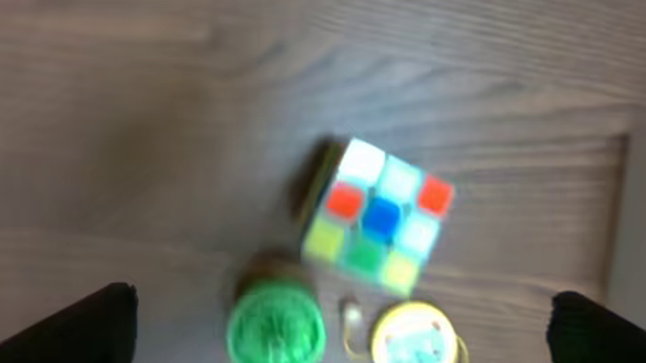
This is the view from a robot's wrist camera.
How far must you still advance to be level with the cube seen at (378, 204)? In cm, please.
9.9 centimetres

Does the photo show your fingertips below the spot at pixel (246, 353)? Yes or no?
no

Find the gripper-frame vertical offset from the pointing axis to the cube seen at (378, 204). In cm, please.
3.9 centimetres down

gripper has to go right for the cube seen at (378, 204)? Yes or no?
yes

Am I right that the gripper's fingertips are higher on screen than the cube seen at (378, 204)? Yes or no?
no

